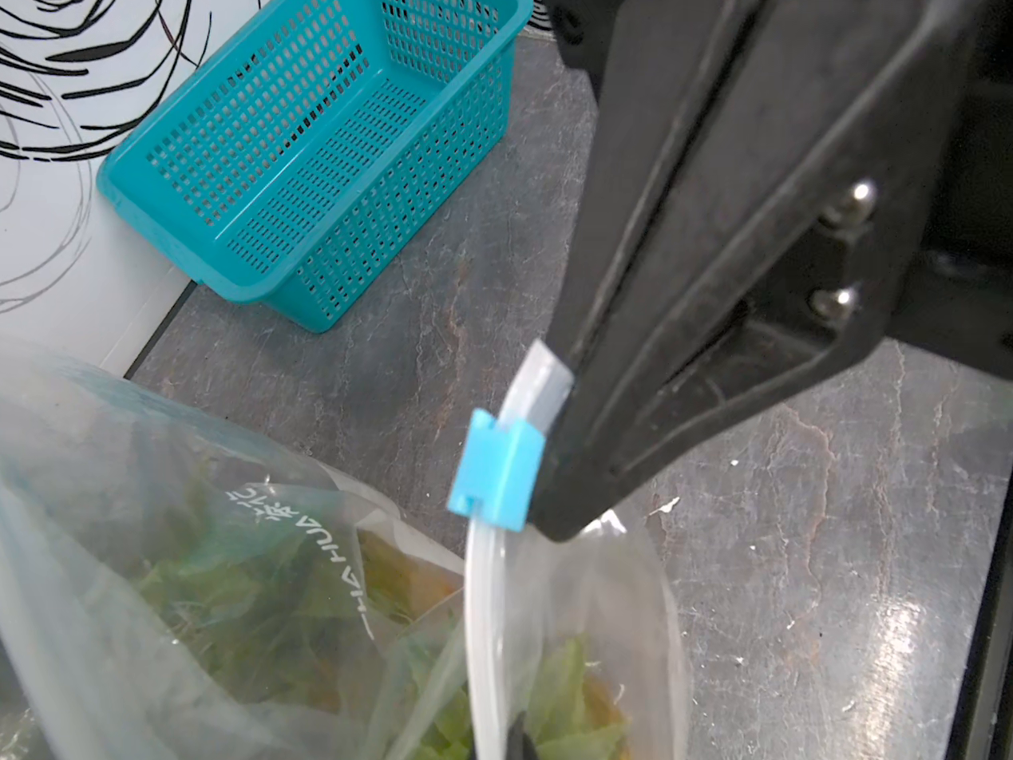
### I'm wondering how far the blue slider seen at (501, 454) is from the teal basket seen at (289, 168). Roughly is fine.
0.64 m

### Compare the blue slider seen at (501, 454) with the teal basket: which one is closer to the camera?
the blue slider

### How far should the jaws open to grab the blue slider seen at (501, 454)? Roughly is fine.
0.01 m

